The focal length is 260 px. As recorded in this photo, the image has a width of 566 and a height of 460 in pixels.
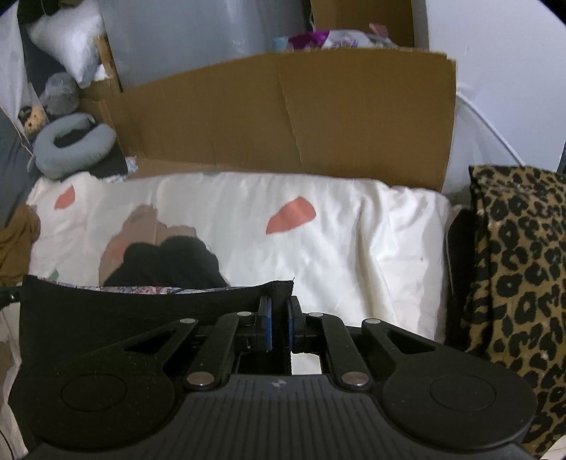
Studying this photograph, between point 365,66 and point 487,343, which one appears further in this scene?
point 365,66

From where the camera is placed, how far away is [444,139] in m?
0.279

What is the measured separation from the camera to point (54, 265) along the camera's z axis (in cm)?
37.9

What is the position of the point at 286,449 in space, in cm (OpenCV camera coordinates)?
(0.1, 3.7, 3.6)

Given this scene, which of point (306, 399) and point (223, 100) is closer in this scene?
point (306, 399)

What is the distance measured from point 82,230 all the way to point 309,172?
47.6 cm

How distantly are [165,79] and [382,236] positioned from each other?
0.538m

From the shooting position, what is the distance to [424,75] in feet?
0.747

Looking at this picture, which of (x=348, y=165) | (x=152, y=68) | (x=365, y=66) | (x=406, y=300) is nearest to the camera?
(x=406, y=300)

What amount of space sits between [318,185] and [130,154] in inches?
26.02

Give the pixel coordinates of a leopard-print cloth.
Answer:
(513, 276)

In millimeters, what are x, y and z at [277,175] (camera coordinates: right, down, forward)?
(-4, -109, 440)

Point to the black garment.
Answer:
(117, 311)

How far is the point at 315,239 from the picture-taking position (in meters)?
0.316

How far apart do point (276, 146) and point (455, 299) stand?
14.40 inches

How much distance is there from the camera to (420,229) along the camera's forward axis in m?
0.279

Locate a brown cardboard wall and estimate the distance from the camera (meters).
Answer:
(290, 124), 0.394 meters

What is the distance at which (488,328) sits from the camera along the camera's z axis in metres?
0.138

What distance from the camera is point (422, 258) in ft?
0.834

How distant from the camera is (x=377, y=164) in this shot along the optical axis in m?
0.363
